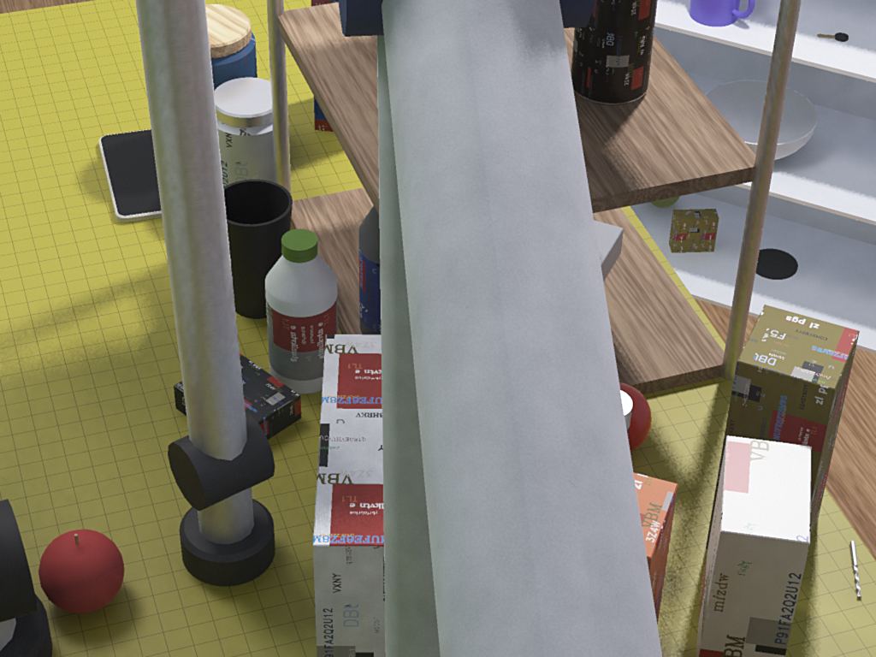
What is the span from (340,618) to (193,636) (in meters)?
0.15

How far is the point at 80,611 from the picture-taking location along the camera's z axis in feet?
4.43

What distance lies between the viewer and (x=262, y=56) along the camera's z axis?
1990mm

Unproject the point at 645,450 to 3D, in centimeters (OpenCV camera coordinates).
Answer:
(17.5, 10.3, 151.9)

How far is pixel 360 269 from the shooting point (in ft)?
5.12

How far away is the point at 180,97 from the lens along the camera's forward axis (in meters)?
1.14

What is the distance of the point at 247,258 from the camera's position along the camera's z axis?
1589 mm

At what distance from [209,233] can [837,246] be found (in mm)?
2238

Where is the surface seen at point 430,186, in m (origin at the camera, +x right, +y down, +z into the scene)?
(-0.003, -0.054, 0.689)

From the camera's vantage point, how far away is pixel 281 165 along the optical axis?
5.638 ft

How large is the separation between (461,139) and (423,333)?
0.08 meters

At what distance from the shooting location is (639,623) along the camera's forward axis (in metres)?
0.60

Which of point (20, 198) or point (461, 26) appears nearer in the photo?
point (461, 26)

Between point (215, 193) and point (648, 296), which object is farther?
point (648, 296)

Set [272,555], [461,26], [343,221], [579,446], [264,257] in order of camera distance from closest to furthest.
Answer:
[579,446], [461,26], [272,555], [264,257], [343,221]

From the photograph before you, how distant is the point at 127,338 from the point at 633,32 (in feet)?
1.73

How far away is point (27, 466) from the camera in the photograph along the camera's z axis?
58.66 inches

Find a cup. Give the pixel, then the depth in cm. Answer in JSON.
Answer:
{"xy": [255, 239], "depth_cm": 157.2}
